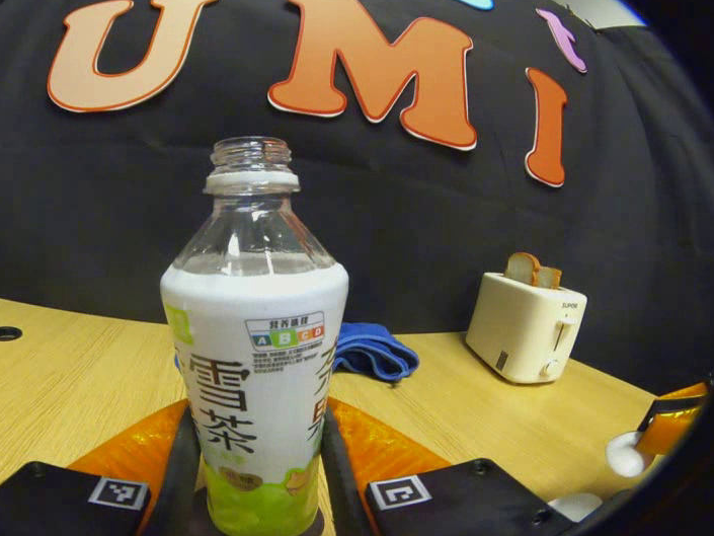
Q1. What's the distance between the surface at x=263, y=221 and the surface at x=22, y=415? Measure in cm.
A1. 31.0

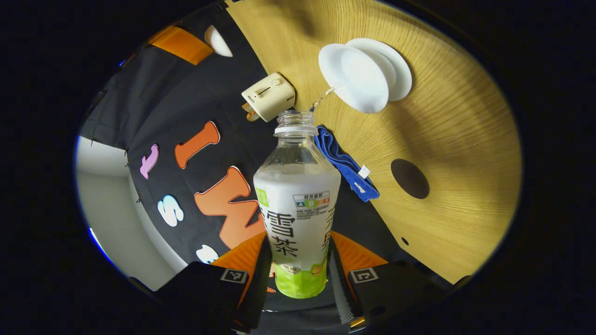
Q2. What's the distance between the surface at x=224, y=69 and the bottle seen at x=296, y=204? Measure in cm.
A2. 72.3

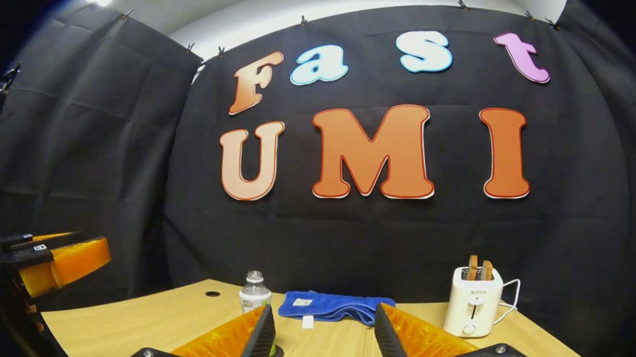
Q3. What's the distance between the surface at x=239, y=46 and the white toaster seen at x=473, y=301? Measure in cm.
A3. 155.0

